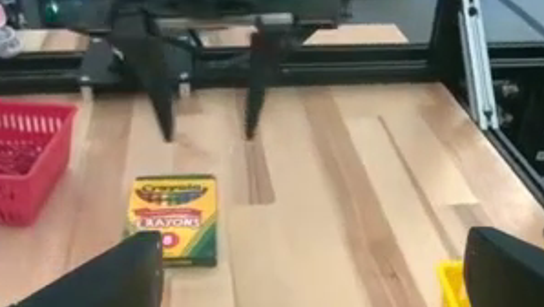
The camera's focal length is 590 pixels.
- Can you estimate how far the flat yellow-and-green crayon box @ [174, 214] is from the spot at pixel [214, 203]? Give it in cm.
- 3.5 cm.
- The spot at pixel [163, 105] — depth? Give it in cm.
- 40.9 cm.
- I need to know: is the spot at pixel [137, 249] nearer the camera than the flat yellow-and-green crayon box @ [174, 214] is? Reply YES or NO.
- YES.
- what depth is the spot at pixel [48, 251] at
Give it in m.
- 0.449 m.
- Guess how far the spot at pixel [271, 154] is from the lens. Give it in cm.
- 57.0 cm.
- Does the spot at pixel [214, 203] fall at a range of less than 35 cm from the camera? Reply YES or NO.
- NO.
